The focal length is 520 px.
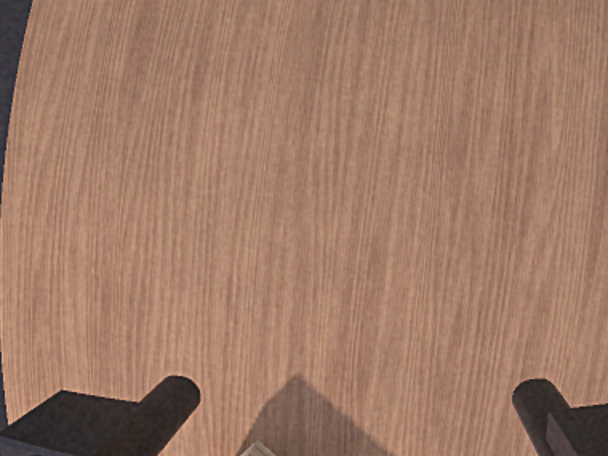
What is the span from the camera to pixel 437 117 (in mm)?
220

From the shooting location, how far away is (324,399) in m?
0.241

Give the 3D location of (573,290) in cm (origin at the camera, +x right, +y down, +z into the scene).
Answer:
(12.2, 3.1, 21.4)

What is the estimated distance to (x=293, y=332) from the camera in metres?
0.241

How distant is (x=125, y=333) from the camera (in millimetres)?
258

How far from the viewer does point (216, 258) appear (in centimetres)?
24.5

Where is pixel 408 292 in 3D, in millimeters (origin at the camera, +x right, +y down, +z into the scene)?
(46, 29, 229)

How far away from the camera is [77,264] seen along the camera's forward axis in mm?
261

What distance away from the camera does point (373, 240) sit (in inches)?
9.06

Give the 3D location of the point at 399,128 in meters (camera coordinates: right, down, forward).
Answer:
(0.042, -0.044, 0.224)

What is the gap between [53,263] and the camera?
0.868ft

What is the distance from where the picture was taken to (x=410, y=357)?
231 mm
